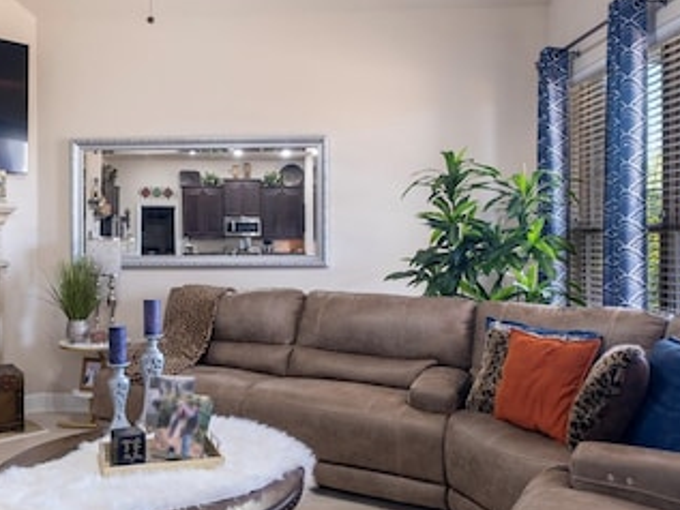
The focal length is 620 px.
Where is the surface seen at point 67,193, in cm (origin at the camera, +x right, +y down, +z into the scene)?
(-210, -47, 454)

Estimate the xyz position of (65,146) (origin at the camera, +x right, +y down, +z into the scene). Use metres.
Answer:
(-2.12, -0.84, 4.55)

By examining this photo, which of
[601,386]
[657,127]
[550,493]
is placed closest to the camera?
[550,493]

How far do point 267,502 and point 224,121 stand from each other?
11.1 feet

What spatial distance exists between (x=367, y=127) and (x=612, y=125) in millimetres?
1680

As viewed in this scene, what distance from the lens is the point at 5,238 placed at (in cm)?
435

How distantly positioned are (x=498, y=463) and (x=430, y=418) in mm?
507

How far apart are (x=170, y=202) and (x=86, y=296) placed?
0.96 m

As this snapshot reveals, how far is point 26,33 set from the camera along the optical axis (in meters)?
4.49

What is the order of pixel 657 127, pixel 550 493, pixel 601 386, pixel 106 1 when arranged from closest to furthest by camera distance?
1. pixel 550 493
2. pixel 601 386
3. pixel 657 127
4. pixel 106 1

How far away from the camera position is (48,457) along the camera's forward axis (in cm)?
213

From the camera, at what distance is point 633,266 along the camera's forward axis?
3.65 m

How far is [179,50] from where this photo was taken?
4.66 metres

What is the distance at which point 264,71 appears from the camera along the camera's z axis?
15.5 ft

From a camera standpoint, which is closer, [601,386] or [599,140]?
[601,386]

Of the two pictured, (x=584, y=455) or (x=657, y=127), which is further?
(x=657, y=127)

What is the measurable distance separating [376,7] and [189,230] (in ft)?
7.00

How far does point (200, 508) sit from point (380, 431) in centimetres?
147

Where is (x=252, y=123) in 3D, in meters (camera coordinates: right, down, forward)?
(-0.69, -0.99, 4.69)

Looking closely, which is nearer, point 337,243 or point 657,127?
point 657,127

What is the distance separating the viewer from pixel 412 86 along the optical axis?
15.7ft

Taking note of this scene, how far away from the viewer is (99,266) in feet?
14.0

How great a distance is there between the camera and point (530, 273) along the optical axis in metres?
4.07
